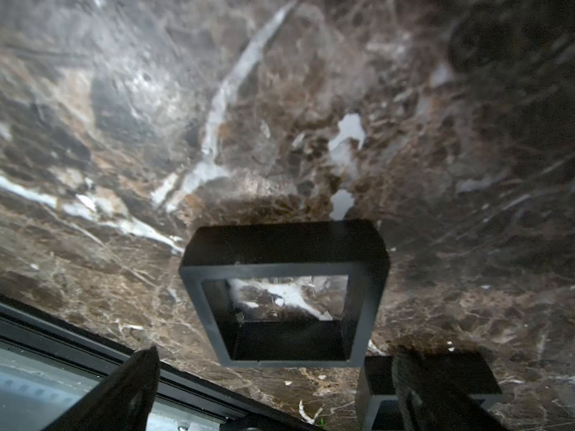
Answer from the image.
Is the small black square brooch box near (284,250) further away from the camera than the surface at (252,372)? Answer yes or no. no
